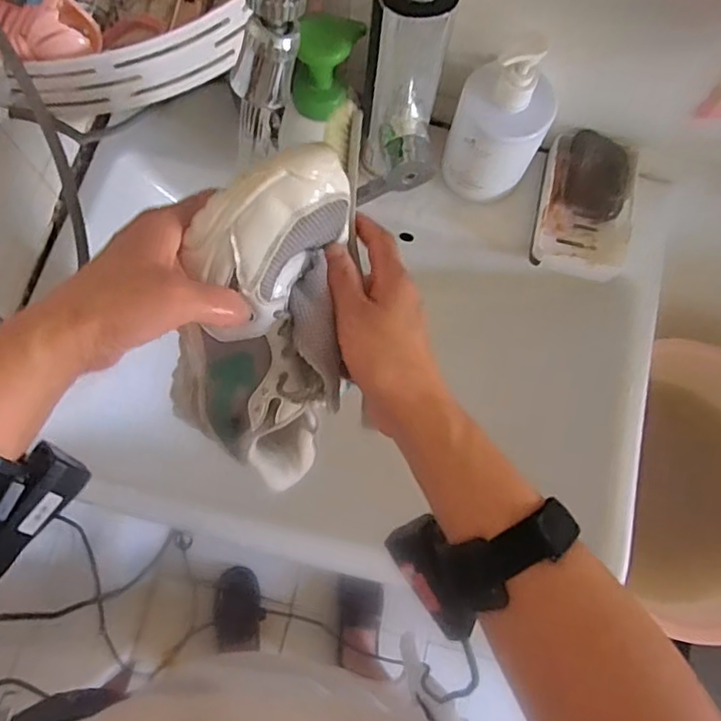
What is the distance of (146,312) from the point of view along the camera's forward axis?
293 mm

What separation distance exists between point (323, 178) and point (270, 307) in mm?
80

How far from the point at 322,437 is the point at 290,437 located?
816mm

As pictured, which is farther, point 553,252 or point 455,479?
point 553,252

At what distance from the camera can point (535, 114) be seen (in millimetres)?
503

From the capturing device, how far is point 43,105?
1.183ft

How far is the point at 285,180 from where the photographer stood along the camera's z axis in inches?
12.06

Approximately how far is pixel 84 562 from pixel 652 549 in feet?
2.619

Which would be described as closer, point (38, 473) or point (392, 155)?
point (38, 473)

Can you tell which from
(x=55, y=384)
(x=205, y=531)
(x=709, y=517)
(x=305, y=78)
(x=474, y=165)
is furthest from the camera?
(x=205, y=531)

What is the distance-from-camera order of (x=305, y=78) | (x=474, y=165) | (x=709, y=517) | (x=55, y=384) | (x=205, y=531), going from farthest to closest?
(x=205, y=531) > (x=709, y=517) > (x=474, y=165) > (x=305, y=78) > (x=55, y=384)

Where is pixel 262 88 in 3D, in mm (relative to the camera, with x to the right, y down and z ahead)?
(-46, -126, 272)

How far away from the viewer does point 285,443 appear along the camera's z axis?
47.1 cm

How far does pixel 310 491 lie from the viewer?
4.211ft

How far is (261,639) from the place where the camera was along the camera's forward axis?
1.236 metres

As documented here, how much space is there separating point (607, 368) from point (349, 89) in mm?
350

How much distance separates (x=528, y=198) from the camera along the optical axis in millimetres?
582

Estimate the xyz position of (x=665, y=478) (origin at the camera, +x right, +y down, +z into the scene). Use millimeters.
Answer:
(448, 174, 874)

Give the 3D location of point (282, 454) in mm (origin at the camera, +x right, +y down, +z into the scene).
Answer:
(-63, 75, 470)

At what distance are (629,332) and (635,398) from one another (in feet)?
0.205

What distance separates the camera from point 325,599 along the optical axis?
1237 millimetres

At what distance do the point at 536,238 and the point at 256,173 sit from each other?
347 mm

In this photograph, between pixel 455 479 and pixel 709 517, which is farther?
pixel 709 517
